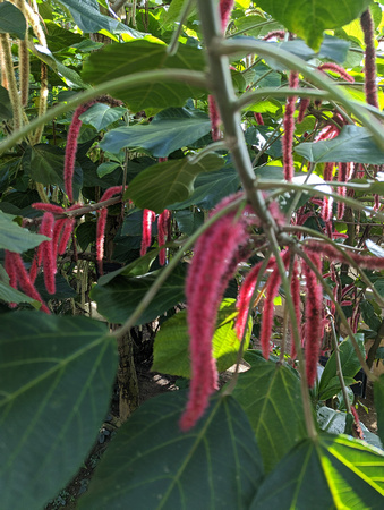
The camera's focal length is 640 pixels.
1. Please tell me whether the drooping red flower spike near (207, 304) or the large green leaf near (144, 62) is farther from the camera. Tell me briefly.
The large green leaf is more distant.
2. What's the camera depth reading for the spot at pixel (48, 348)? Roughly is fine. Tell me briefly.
That's 77cm.
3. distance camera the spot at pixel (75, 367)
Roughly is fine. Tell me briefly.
I'd say 77cm.
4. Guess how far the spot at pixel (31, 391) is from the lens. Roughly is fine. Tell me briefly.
Depth: 74cm.
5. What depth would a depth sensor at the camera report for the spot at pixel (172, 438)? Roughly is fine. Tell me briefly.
Estimated at 86cm.
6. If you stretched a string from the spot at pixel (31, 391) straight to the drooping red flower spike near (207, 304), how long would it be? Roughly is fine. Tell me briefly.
Roughly 24cm.
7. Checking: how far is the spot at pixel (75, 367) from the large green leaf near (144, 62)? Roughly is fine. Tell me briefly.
My estimate is 43cm.
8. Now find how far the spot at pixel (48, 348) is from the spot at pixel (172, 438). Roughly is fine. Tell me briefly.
Best guess: 22cm.
